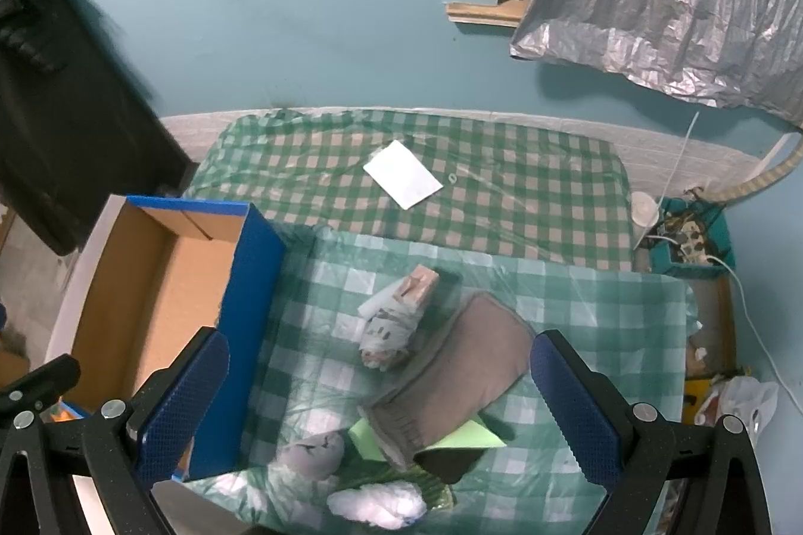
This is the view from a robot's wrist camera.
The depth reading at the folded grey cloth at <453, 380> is 328 millimeters.
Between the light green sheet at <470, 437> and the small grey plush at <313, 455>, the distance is 155 millimeters.
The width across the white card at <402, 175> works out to 120 millimeters.
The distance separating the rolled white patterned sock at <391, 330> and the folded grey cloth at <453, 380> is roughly 80 millimeters.
